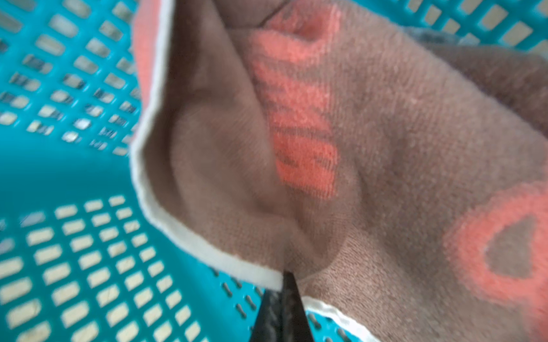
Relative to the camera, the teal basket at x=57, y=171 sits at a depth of 13.5 cm.
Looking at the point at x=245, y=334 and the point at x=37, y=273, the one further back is the point at x=245, y=334.
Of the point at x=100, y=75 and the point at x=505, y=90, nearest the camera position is the point at x=505, y=90.
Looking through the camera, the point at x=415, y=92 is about 6.9 cm away.
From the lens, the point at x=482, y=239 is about 7.0 cm away.
